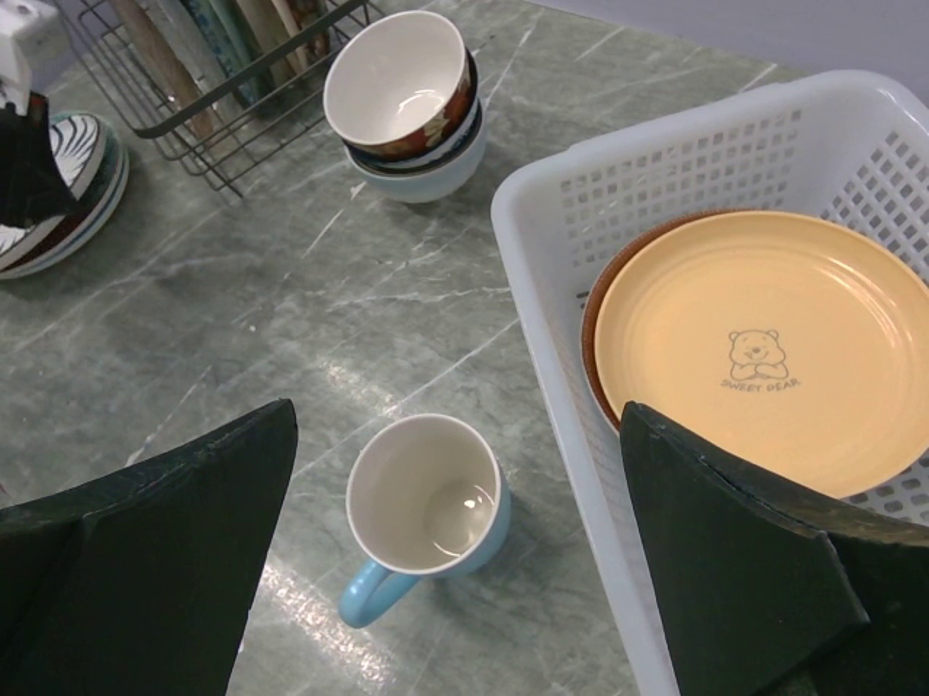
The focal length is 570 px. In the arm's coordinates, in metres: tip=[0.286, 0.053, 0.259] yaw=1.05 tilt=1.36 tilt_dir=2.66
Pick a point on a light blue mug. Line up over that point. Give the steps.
Light blue mug: at (427, 499)
Where the gripper would land: (542, 549)
Gap right in the picture ≈ -0.072 m
Gap up in the picture ≈ 0.030 m
Picture right, in the arm's axes = (cos(yaw), sin(yaw)) = (cos(1.05), sin(1.05)) = (0.498, 0.867)
Picture up, in the arm's axes = (-sin(yaw), cos(yaw)) = (-0.867, 0.498)
Move = gap right · picture right + gap up · picture up = -0.072 · (0.498, 0.867) + 0.030 · (-0.867, 0.498) = (-0.062, -0.047) m
New position = tip + move = (0.286, 0.053) + (-0.062, -0.047) = (0.224, 0.006) m
Distance to move = √((-0.062)² + (-0.047)²) = 0.078 m
Lined up before the move (within 0.02 m)? 0.078 ≥ 0.02, so no
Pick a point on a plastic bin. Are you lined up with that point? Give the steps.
Plastic bin: at (831, 145)
Where the gripper would land: (542, 549)
Gap right in the picture ≈ 0.212 m
Gap up in the picture ≈ 0.240 m
Picture right, in the arm's axes = (cos(yaw), sin(yaw)) = (cos(1.05), sin(1.05)) = (0.498, 0.867)
Picture up, in the arm's axes = (-sin(yaw), cos(yaw)) = (-0.867, 0.498)
Move = gap right · picture right + gap up · picture up = 0.212 · (0.498, 0.867) + 0.240 · (-0.867, 0.498) = (-0.103, 0.303) m
New position = tip + move = (0.286, 0.053) + (-0.103, 0.303) = (0.183, 0.356) m
Distance to move = √((-0.103)² + 0.303²) = 0.320 m
Lined up (within 0.02 m)? 0.320 ≥ 0.02, so no
